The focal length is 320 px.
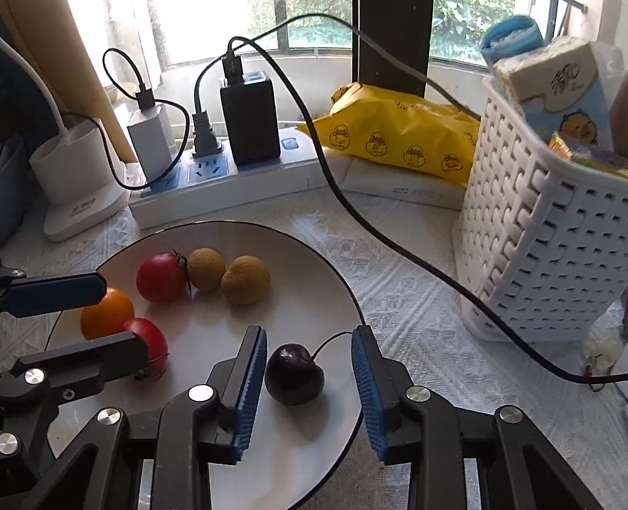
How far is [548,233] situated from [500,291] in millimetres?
42

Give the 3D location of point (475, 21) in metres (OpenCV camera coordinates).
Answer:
(0.938, -1.335, 1.256)

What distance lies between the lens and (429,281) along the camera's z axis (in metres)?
0.186

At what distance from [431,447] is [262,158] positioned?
224mm

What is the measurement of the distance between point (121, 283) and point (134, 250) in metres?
0.023

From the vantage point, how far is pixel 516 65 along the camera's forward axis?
0.285 ft

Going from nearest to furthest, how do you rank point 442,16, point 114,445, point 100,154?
point 114,445, point 100,154, point 442,16

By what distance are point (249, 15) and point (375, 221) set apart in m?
1.713

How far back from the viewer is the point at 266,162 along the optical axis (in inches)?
9.34

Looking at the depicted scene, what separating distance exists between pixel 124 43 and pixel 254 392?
199.8 centimetres

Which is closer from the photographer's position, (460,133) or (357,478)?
(357,478)

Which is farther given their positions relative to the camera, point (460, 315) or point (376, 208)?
point (376, 208)

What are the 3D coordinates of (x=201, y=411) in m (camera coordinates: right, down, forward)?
(-0.029, 0.040, 0.070)

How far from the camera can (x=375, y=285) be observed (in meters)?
0.187

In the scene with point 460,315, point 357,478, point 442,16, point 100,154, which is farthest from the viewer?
point 442,16

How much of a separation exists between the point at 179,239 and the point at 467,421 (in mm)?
180

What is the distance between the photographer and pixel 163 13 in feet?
4.077

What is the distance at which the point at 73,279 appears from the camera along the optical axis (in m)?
0.117

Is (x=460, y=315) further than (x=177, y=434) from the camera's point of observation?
Yes

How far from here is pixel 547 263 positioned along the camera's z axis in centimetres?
10.5

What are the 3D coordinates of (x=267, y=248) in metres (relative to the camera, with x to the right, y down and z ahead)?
(-0.027, -0.004, 0.181)

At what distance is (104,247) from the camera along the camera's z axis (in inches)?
8.75

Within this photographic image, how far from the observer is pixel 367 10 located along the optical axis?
208 mm
